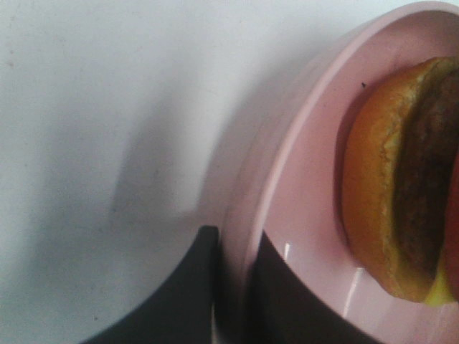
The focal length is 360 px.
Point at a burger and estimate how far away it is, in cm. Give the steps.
Position in the image: (401, 180)
Edges: (396, 296), (402, 72)
Apparent size = sqrt((402 - 396)^2 + (296 - 72)^2) = 224 px
Real size: about 8.0 cm
Distance = focal length * real size / apparent size = 360 * 8.0 / 224 = 12.9 cm
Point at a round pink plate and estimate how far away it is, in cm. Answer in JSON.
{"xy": [287, 180], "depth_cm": 12.5}
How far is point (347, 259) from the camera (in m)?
0.145
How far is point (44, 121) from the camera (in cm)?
10.8
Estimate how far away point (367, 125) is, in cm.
13.0
